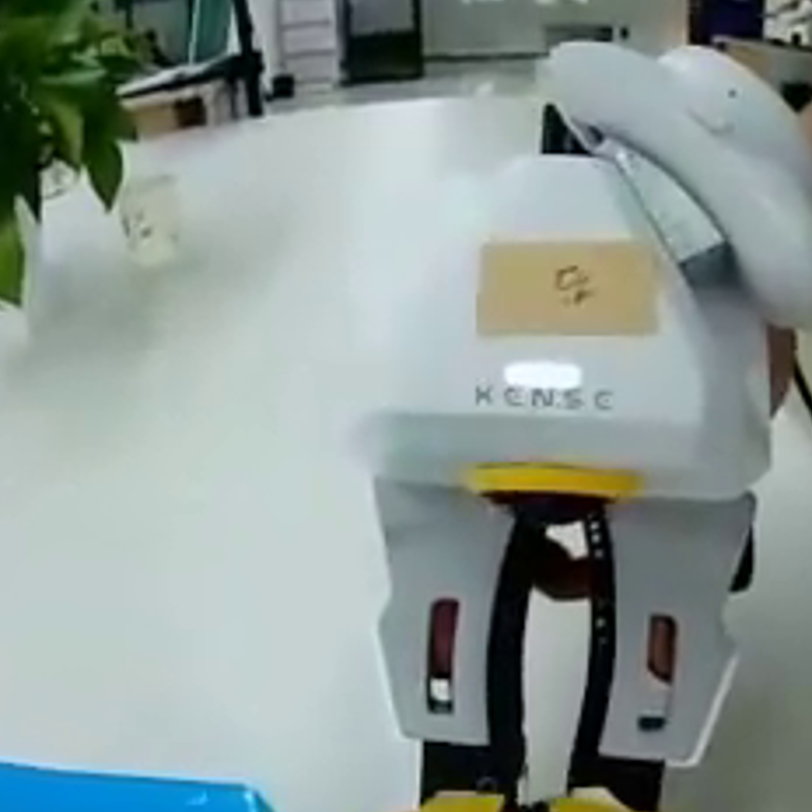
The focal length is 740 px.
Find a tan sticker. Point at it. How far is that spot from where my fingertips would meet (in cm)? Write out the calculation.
Where the fingertips would meet: at (541, 810), depth ≈ 11.6 cm
Tan sticker: at (586, 288), depth ≈ 10.0 cm
Forward = object depth − fingertip depth = 10.0 − 11.6 = -1.6 cm
Right of the fingertips ≈ 0.6 cm
Down from the fingertips ≈ -8.3 cm
Straight-line distance = √(forward² + right² + down²) = √((-1.6)² + 0.6² + (-8.3)²) = 8.5 cm
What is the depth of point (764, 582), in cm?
30.1
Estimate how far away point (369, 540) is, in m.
0.33
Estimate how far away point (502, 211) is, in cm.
10.6
